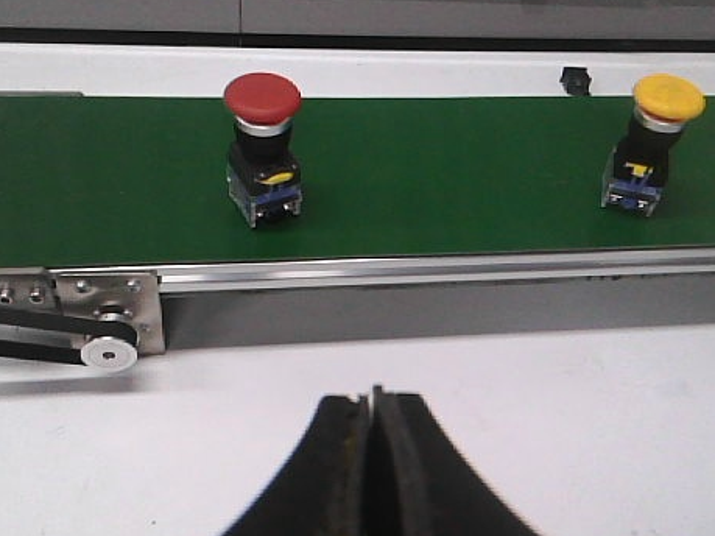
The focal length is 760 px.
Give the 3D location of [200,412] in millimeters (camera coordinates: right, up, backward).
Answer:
(-85, -78, -416)

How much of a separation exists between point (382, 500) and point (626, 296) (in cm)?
42.6

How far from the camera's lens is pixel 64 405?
412 mm

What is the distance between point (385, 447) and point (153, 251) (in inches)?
12.48

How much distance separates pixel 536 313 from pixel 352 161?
15.0 centimetres

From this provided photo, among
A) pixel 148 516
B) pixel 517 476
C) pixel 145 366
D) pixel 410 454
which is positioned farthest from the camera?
pixel 145 366

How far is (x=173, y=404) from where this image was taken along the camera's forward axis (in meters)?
0.417

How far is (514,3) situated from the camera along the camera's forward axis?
675 mm

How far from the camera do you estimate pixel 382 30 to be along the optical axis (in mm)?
681

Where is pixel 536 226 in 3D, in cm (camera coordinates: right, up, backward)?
(10.2, 2.4, -43.5)

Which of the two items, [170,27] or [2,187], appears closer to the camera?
[2,187]

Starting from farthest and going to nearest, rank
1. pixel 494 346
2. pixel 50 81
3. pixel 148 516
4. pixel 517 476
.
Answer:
pixel 50 81 → pixel 494 346 → pixel 517 476 → pixel 148 516

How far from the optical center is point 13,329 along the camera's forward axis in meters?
0.380

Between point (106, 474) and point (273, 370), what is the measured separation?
0.339 ft

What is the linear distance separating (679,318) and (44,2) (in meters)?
0.542

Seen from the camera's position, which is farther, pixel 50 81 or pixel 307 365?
pixel 50 81

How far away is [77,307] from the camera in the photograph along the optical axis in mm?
400

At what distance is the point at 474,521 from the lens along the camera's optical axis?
0.264ft

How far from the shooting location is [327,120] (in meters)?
0.491

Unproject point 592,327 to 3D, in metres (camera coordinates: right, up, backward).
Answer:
(0.147, -0.038, -0.477)

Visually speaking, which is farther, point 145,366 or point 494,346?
point 494,346

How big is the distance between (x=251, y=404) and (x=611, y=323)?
23.0 cm

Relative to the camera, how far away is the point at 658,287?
504mm
